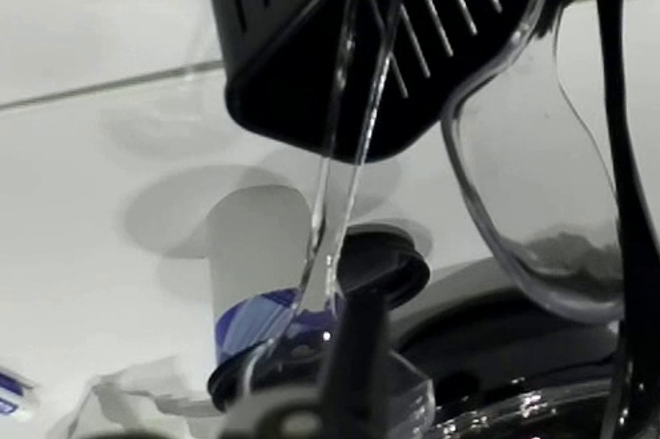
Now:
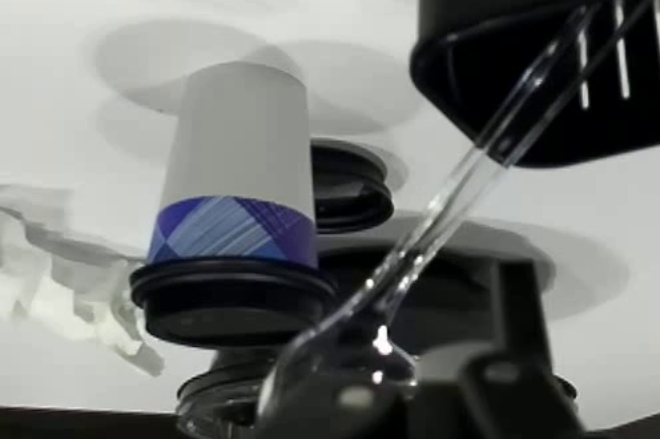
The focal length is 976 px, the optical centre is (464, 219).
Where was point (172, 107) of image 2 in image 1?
[205, 249]
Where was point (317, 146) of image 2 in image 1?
[345, 236]
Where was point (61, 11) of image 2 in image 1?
[83, 205]
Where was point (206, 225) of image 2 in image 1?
[244, 327]
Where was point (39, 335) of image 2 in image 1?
out of view
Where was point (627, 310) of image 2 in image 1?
out of view
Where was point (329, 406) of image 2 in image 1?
on the gripper
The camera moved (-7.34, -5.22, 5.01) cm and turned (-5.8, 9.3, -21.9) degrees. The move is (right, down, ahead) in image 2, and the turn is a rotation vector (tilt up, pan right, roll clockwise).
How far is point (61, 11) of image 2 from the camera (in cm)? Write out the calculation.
In image 1: (83, 205)
Lens distortion: small
With the camera's turn undone = (83, 205) rotated by (5.8, -9.3, 21.9) degrees = (-60, -84)
Shift in x = -60 - 61 = -121 px
Pixels from centre = -60 - 464 = -524 px
Depth = (focal length * move right - pixels from centre * move ahead) / shift = (976 * (-7.34) - (-524) * 5.01) / (-121) = (-7163.84 - (-2625.24)) / (-121) = -4538.6 / (-121) = 37.5 cm
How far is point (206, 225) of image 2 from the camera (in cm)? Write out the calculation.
In image 1: (244, 327)
Lens distortion: small
With the camera's turn undone = (244, 327) rotated by (5.8, -9.3, 21.9) degrees = (67, 108)
Shift in x = 67 - 206 = -139 px
Pixels from centre = 67 - 464 = -397 px
Depth = (focal length * move right - pixels from centre * move ahead) / shift = (976 * (-7.34) - (-397) * 5.01) / (-139) = (-7163.84 - (-1988.97)) / (-139) = -5174.87 / (-139) = 37.2 cm
